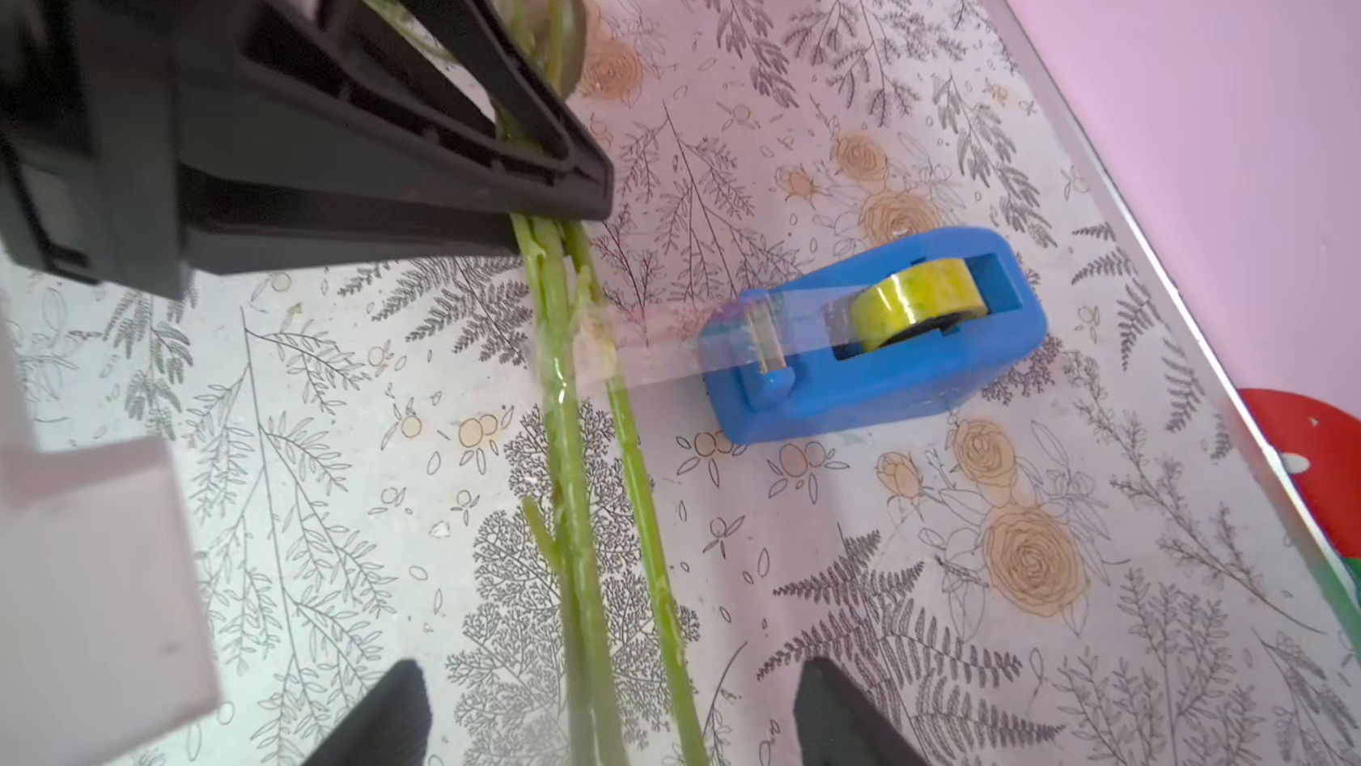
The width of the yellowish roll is 2 cm.
